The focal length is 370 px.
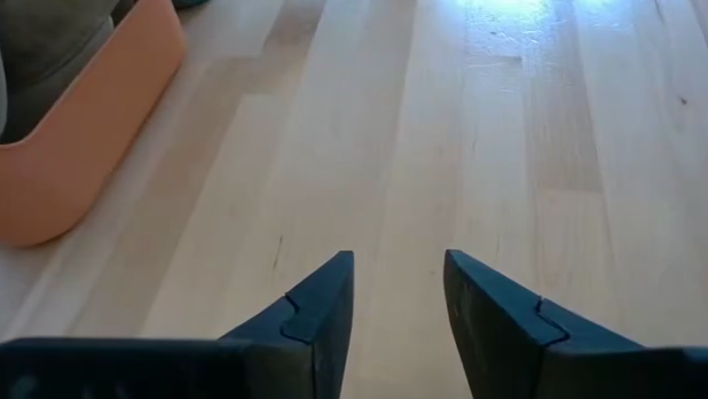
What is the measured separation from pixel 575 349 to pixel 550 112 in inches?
10.82

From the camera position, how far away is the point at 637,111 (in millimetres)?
278

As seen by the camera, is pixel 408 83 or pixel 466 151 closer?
pixel 466 151

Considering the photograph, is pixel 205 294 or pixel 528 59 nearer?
pixel 205 294

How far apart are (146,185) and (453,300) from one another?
10.78 inches

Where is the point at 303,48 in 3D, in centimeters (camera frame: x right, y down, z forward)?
(-4.8, -14.2, 35.2)

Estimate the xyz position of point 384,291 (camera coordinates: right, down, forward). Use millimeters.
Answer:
(19, 57, 229)

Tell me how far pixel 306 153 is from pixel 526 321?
241 millimetres

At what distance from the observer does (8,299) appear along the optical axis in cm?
25.2

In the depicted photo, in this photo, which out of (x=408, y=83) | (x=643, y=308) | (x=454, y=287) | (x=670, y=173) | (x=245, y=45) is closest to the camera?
(x=454, y=287)

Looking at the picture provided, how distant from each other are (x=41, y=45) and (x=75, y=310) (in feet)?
0.557

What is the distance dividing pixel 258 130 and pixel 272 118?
0.60 inches

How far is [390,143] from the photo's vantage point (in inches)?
11.27

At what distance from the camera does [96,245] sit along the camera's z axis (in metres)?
0.267

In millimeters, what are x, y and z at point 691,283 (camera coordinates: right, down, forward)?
(198, 49, 214)

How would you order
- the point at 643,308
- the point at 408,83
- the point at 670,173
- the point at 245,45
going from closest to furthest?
the point at 643,308, the point at 670,173, the point at 408,83, the point at 245,45

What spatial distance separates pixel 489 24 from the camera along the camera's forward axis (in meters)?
0.344

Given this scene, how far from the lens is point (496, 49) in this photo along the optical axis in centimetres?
32.7

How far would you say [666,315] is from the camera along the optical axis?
8.11 inches

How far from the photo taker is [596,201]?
0.806 ft

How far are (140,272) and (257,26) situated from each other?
0.260 m

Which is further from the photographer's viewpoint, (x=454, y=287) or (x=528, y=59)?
(x=528, y=59)

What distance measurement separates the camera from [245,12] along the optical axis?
0.390m
